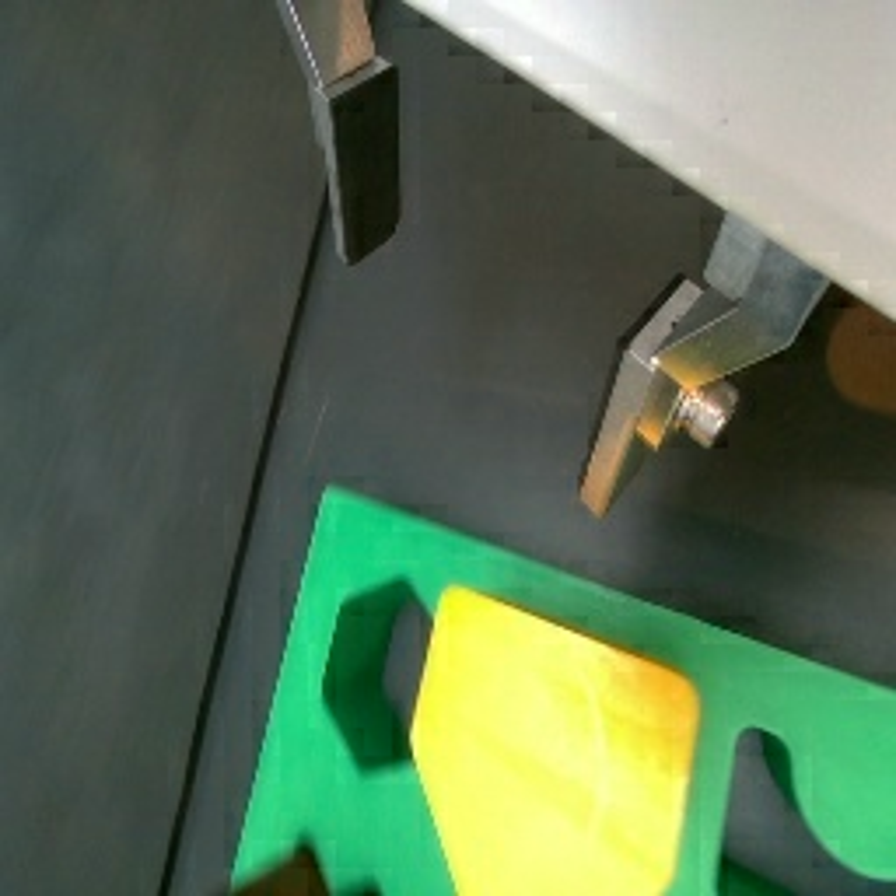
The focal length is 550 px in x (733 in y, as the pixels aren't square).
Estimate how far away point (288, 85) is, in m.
0.298
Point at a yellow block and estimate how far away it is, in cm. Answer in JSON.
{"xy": [551, 757], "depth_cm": 12.5}
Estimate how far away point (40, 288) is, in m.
0.248
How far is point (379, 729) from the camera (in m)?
0.221
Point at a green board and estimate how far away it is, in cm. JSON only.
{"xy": [334, 771], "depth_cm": 19.9}
